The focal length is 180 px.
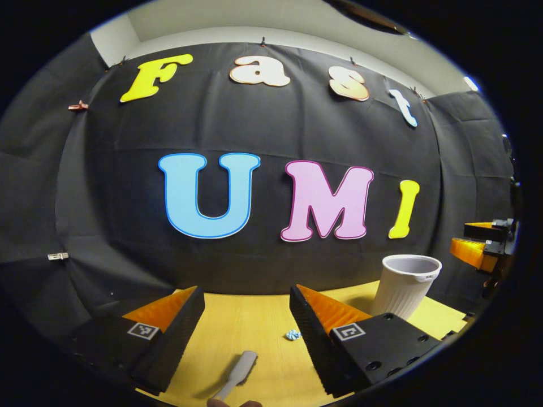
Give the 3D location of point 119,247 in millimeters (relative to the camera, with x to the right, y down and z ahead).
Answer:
(-504, 171, 430)

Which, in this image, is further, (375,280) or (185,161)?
(375,280)

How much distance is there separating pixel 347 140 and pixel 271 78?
0.36 metres

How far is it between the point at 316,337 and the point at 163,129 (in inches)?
23.76

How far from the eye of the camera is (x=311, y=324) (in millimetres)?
81

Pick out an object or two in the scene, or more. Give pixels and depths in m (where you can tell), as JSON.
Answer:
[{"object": "small grey broom", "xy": [238, 374]}, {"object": "white ribbed garbage bin", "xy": [404, 286]}, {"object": "yellow desktop", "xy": [249, 328], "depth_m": 0.441}]

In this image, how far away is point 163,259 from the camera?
0.49m

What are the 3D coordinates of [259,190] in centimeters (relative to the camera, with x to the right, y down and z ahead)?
(-3.2, -4.3, 50.7)

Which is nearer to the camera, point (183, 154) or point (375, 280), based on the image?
point (183, 154)

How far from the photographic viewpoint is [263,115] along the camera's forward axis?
48.9cm

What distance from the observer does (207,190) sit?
0.47 m

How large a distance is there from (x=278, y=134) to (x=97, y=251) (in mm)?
739

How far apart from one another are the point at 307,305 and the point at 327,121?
1.979 feet

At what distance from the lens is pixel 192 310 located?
100 mm

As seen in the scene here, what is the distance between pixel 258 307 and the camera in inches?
22.14

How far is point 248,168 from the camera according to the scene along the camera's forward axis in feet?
1.60

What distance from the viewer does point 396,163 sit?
1.961 ft
